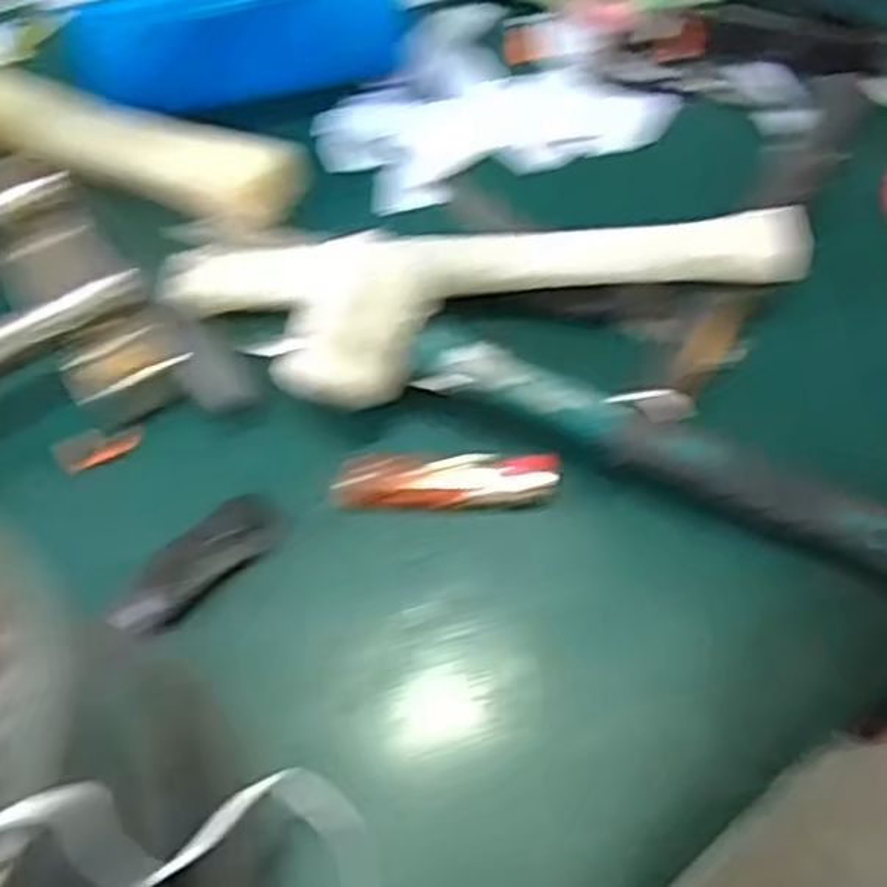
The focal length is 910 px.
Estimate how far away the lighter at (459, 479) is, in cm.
40.5
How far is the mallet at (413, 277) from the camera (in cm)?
43.5
